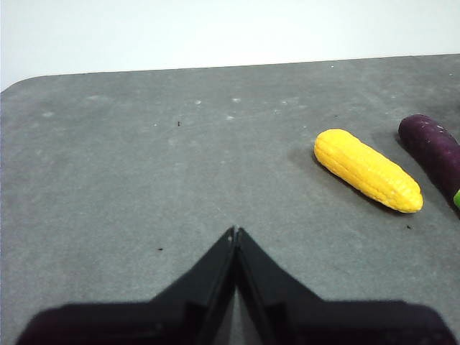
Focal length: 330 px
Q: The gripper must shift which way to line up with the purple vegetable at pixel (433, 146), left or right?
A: Should be right.
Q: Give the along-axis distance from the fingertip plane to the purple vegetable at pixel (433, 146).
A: About 22.4 centimeters along the axis.
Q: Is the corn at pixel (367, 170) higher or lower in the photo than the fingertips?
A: The corn at pixel (367, 170) is higher in the photo.
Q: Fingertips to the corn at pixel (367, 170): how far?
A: 22.3 centimeters from the fingertips.
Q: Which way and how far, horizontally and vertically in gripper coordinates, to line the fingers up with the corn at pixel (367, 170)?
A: To line the gripper up with the corn at pixel (367, 170) in its own frame, it should move 12.7 centimeters right and 3.6 centimeters down.
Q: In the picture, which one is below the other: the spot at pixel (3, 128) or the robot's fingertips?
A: In the picture, the robot's fingertips are below the spot at pixel (3, 128).
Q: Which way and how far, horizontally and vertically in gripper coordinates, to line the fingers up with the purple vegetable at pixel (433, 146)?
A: It's 21.2 centimeters right and 2.5 centimeters down in the gripper's frame.
